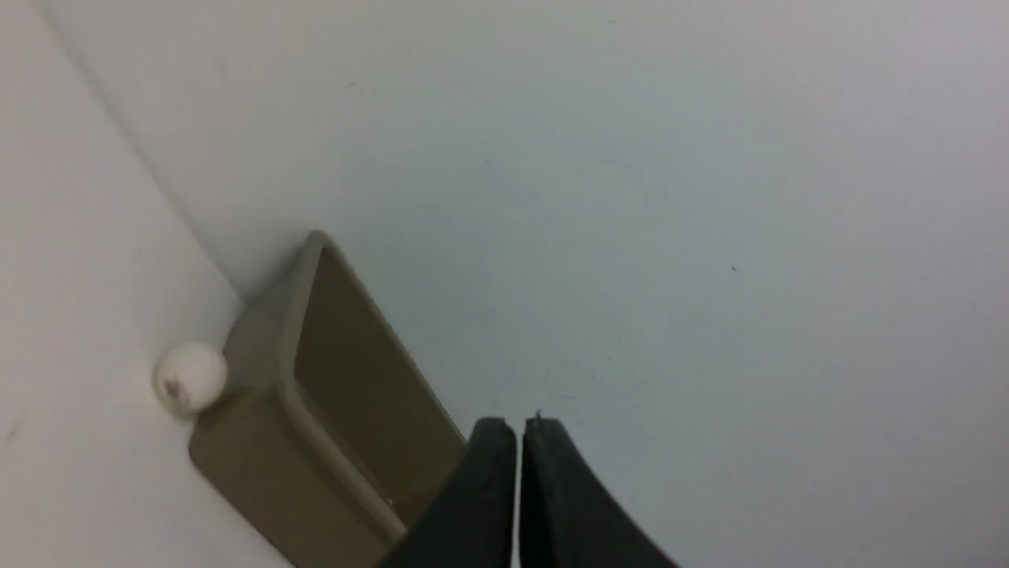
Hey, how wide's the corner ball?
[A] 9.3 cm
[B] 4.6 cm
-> [B]
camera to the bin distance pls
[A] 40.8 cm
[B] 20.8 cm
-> [A]
